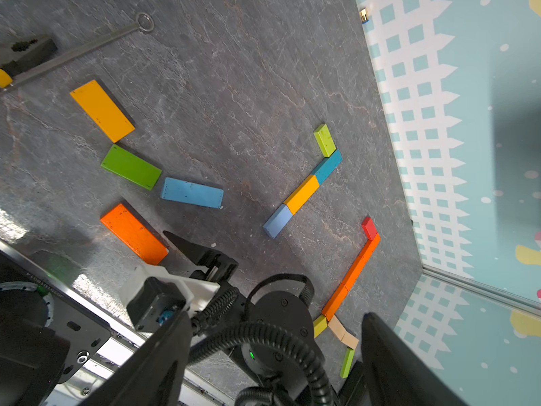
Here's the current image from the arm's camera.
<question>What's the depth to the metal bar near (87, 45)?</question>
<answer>10.0 inches</answer>
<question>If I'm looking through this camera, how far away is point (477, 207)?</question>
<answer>25.9 inches</answer>
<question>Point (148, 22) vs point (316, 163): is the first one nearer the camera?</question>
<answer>yes</answer>
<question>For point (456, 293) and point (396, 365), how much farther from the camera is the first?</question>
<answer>31.3 inches</answer>
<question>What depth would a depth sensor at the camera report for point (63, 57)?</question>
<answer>9.5 inches</answer>
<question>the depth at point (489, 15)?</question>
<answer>16.0 inches</answer>
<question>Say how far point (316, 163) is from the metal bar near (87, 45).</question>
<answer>15.7 inches</answer>
